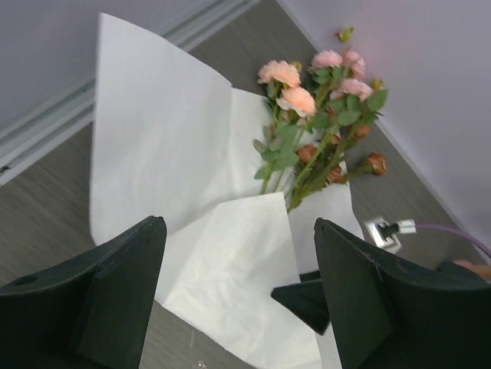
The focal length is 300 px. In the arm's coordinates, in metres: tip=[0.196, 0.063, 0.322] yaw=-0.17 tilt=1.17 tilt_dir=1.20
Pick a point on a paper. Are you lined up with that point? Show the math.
Paper: pixel (174, 155)
Spot straight below the gripper: (142, 248)
Offset right in the image ≈ 0.036 m
Offset up in the image ≈ 0.142 m
Image right, in the arm's axes = (cos(yaw), sin(yaw)) = (cos(-0.17), sin(-0.17)) = (0.986, -0.169)
Image up, in the arm's axes = (-sin(yaw), cos(yaw)) = (0.169, 0.986)
Move = offset right × image right + offset up × image up = 0.036 × (0.986, -0.169) + 0.142 × (0.169, 0.986) = (0.059, 0.134) m
New position = tip + move = (0.196, 0.063) + (0.059, 0.134) = (0.255, 0.197) m
Length of the move = √(0.059² + 0.134²) = 0.146 m
Lined up (within 0.02 m)? 0.146 ≥ 0.02, so no
